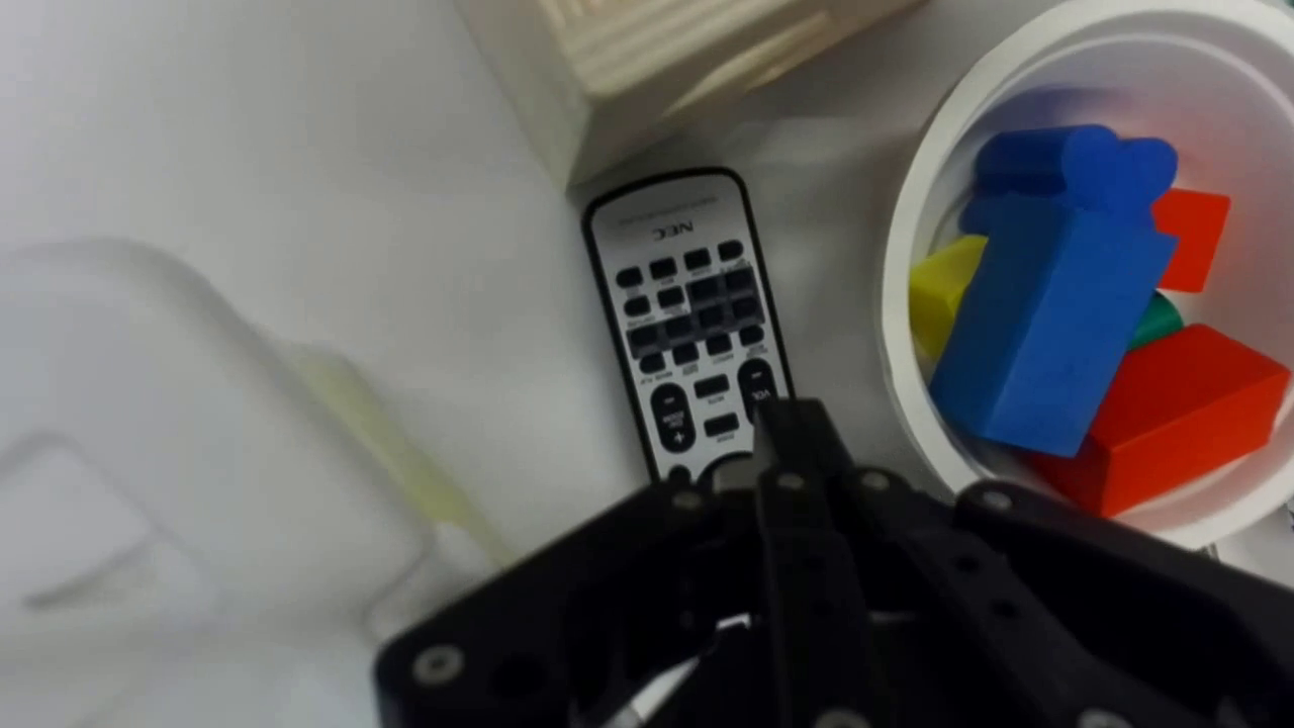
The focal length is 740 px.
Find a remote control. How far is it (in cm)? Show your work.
Pixel: (671, 239)
Endpoints: (616, 345), (772, 304)
Size in pixels = √((772 - 616)² + (345 - 304)²) = 161 px
Actual size ≈ 5.2 cm
Depth = focal length × actual size / size in pixels = 740 × 5.2 / 161 = 23.9 cm
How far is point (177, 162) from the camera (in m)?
0.221
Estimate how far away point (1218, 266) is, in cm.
23.8
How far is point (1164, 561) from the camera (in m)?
0.104
